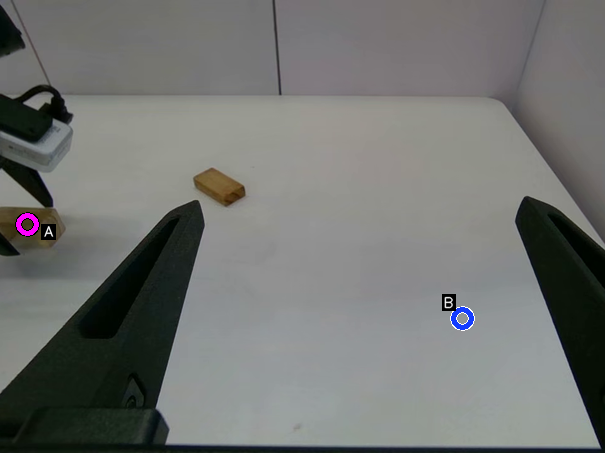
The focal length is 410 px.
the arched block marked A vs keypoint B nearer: Keypoint B.
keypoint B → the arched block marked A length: 39 cm.
